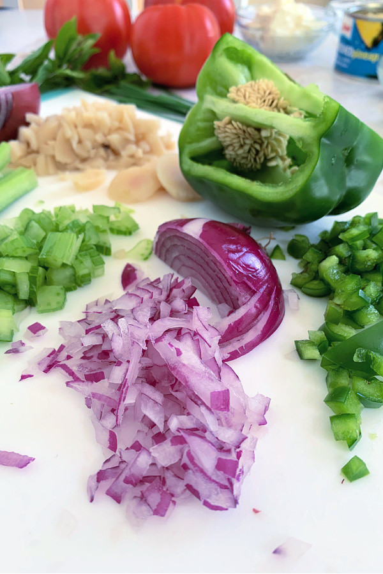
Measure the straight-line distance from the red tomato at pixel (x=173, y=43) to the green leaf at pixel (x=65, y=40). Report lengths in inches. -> 3.3
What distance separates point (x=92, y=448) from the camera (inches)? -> 11.6
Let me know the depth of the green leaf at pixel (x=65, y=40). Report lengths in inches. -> 20.3
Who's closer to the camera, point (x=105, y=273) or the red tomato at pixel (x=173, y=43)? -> point (x=105, y=273)
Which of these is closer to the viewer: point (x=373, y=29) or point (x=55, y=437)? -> point (x=55, y=437)
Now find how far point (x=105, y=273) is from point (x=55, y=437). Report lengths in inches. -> 4.0
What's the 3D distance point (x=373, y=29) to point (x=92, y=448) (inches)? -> 15.9
